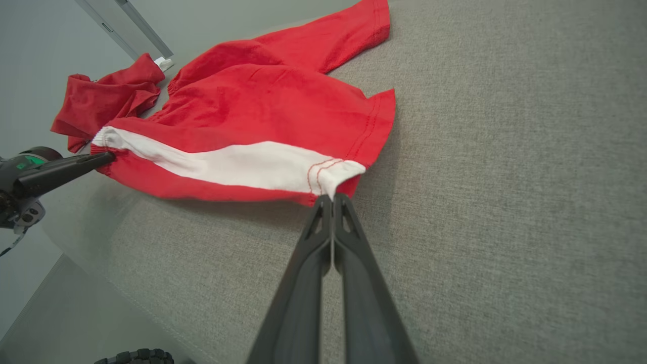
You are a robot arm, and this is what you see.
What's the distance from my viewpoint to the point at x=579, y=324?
~0.107 m
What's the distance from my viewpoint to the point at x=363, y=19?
~0.270 m
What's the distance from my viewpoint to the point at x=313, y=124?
~0.195 m
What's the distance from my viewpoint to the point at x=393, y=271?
~0.146 m
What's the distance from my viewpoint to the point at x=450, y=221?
~0.147 m
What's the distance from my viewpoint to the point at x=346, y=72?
~0.260 m
